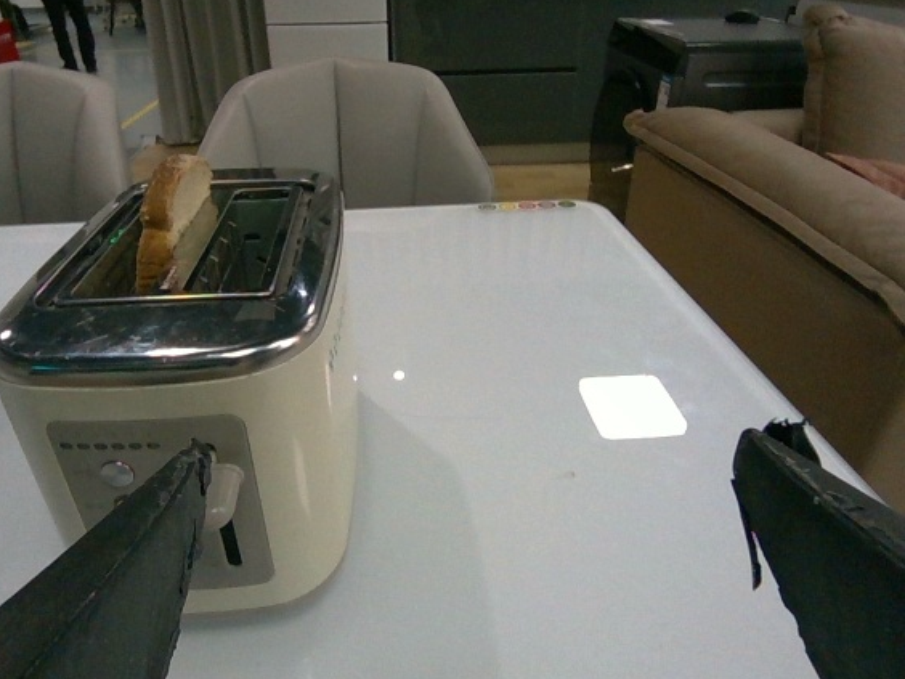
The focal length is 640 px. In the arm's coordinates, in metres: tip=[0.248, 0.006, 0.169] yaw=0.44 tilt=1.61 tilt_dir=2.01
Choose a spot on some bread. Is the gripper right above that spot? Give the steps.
Bread: at (175, 196)
Where the gripper would land: below the picture
Offset right in the picture ≈ -0.126 m
Offset up in the picture ≈ 0.248 m
Picture right, in the arm's axes = (cos(yaw), sin(yaw)) = (cos(0.44), sin(0.44)) = (0.905, 0.426)
Picture up, in the arm's axes = (-sin(yaw), cos(yaw)) = (-0.426, 0.905)
Move = offset right × picture right + offset up × picture up = -0.126 × (0.905, 0.426) + 0.248 × (-0.426, 0.905) = (-0.220, 0.171) m
Target = tip + move = (0.248, 0.006) + (-0.220, 0.171) = (0.028, 0.177) m
Length of the move = √((-0.220)² + 0.171²) = 0.279 m
Lined up (within 0.02 m)? 0.279 ≥ 0.02, so no
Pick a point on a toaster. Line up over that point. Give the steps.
Toaster: at (233, 360)
Where the gripper would land: below the picture
Offset right in the picture ≈ -0.076 m
Offset up in the picture ≈ 0.140 m
Picture right, in the arm's axes = (cos(yaw), sin(yaw)) = (cos(0.44), sin(0.44)) = (0.905, 0.426)
Picture up, in the arm's axes = (-sin(yaw), cos(yaw)) = (-0.426, 0.905)
Move = offset right × picture right + offset up × picture up = -0.076 × (0.905, 0.426) + 0.140 × (-0.426, 0.905) = (-0.128, 0.094) m
Target = tip + move = (0.248, 0.006) + (-0.128, 0.094) = (0.120, 0.100) m
Length of the move = √((-0.128)² + 0.094²) = 0.159 m
Already lined up (within 0.02 m)? 0.159 ≥ 0.02, so no
